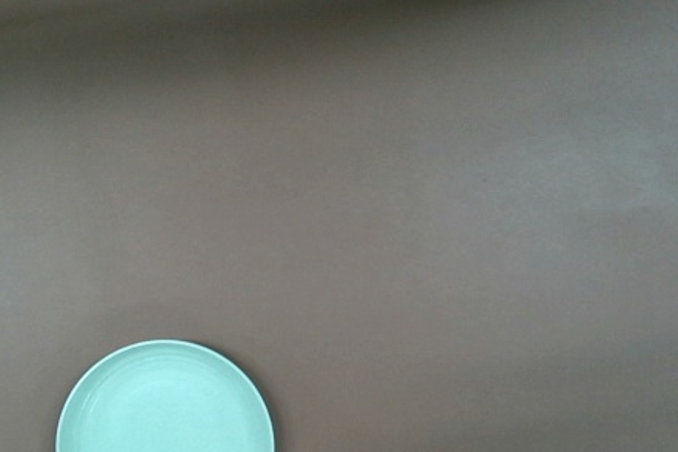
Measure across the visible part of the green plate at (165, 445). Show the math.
Physical size: about 19.9 cm
Edges: (56, 448), (274, 448)
Apparent size = 274 - 56 = 218 px
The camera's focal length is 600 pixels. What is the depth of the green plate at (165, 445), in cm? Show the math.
Depth = focal length * physical size / apparent size = 600 * 19.9 / 218 = 54.8 cm
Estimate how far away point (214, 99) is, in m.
0.56
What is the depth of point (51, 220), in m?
0.56
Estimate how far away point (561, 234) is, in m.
0.56
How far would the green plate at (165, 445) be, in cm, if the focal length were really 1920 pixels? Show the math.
Depth = focal length * physical size / apparent size = 1920 * 19.9 / 218 = 175.3 cm
